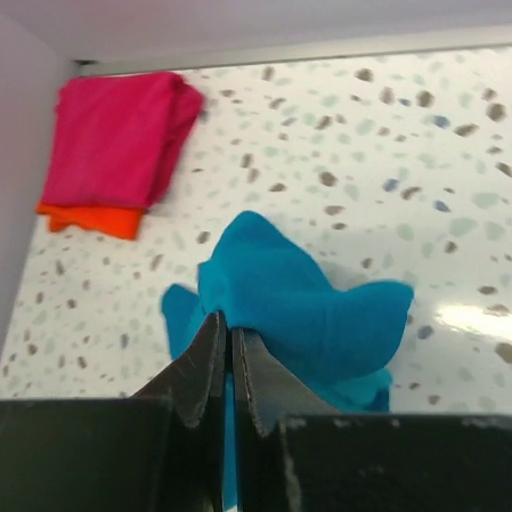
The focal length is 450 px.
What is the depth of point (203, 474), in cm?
5.3
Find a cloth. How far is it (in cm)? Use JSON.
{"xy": [122, 128], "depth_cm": 61.8}
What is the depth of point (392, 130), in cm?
48.5
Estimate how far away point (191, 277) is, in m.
0.58
